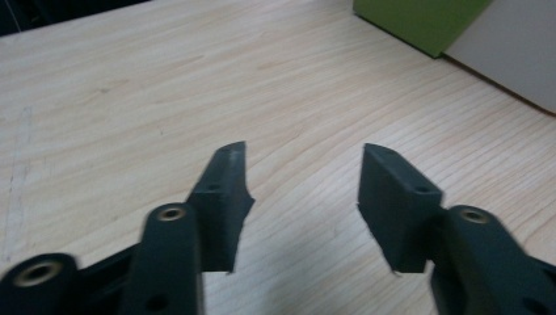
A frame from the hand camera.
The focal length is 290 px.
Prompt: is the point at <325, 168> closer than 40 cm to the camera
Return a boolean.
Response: true

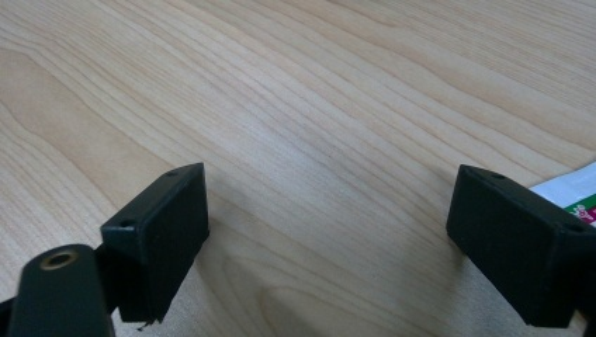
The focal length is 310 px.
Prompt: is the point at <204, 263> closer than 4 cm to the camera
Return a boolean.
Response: false

